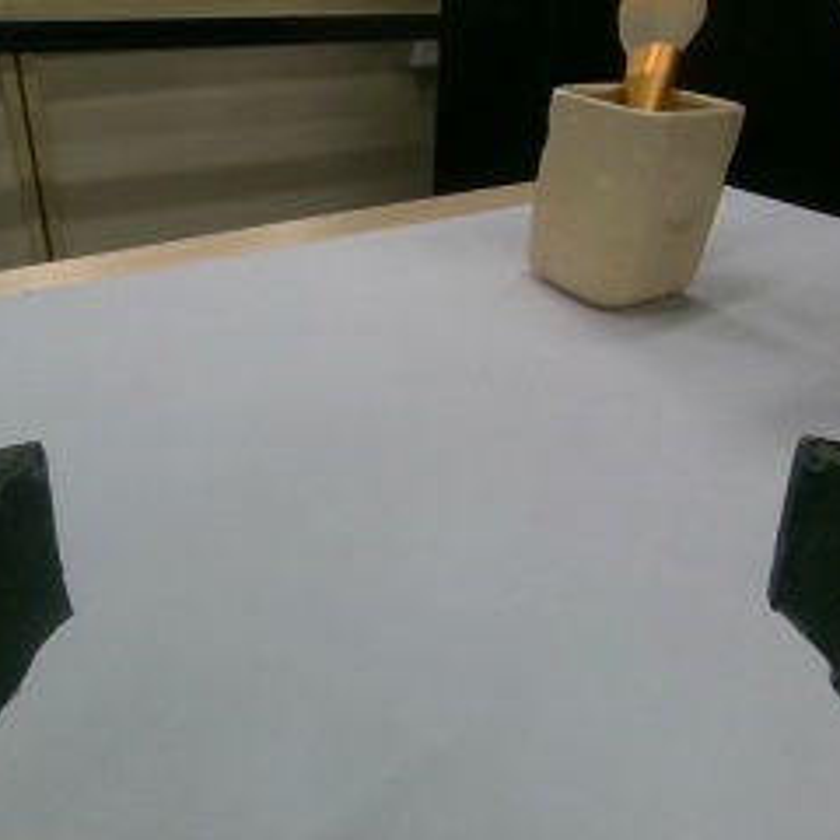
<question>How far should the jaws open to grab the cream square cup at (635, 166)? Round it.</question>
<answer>~10cm.</answer>
